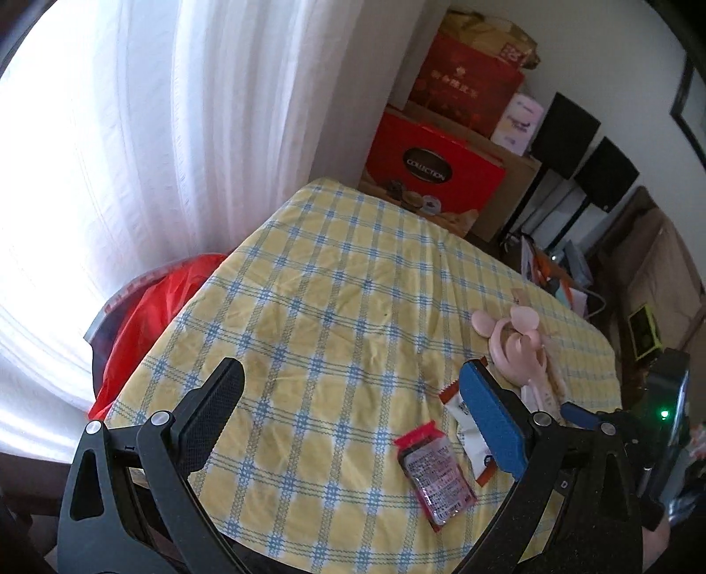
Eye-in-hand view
Between the point at 228,493 and the point at 548,115, the greater distance from the camera belongs to the point at 548,115.
Comparing the point at 437,304 with the point at 187,235, the object at greater depth is the point at 187,235.
Between the point at 274,383 and the point at 310,106, the one closer to the camera is the point at 274,383.
By my estimate, the point at 370,294 is 25.5 cm from the camera.
